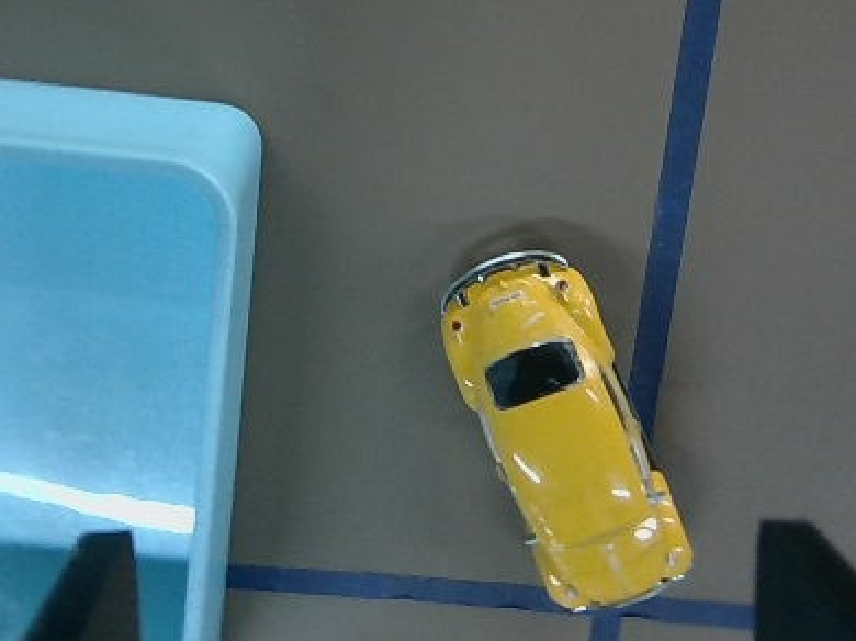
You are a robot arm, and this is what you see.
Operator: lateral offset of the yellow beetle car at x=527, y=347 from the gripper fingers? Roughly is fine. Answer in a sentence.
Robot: Laterally, the yellow beetle car at x=527, y=347 lies away from the gripper tips by 3 centimetres to the right.
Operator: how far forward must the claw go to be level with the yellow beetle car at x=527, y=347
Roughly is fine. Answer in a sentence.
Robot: In the pointing direction, the distance still to close between the jaws and the yellow beetle car at x=527, y=347 is 13 centimetres.
